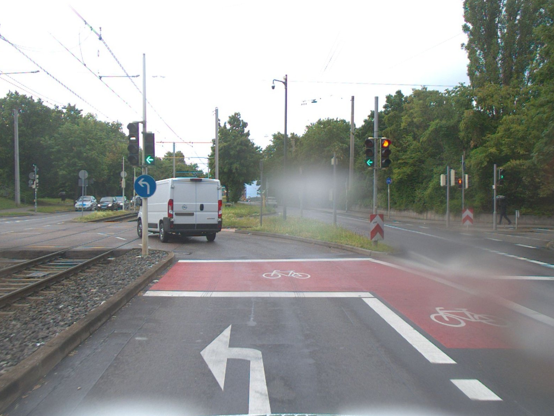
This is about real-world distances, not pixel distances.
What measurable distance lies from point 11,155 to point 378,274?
65170 mm

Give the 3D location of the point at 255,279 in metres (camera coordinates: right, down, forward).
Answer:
(-0.42, 1.32, 10.97)

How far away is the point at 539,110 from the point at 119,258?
16066mm

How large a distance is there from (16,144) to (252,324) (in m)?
62.1

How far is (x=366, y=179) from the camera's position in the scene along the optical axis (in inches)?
2038

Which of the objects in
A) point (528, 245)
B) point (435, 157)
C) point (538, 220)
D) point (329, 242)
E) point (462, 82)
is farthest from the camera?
point (435, 157)

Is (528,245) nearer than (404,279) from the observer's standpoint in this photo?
No

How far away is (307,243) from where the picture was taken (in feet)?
64.5

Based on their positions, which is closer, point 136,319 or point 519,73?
point 136,319

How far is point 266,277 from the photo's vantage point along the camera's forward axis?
37.1ft

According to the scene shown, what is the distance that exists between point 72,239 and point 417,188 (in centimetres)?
2918

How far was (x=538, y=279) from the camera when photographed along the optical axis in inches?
450

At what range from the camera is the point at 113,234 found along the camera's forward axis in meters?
24.6

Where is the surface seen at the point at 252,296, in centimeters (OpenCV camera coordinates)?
(-39, 135, 907)

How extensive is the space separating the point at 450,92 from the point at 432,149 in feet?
15.8

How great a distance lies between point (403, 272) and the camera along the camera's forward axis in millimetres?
12185

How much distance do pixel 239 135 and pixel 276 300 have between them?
64127 mm

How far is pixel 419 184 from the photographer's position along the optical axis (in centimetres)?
4413

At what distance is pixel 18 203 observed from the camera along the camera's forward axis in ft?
203

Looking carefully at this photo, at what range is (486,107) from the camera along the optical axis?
3887 centimetres

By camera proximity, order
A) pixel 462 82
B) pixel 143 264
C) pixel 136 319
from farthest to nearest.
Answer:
pixel 462 82 > pixel 143 264 > pixel 136 319

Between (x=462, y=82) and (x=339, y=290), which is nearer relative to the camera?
(x=339, y=290)

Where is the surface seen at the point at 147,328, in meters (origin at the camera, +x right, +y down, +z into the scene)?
(-1.56, 1.37, 6.79)
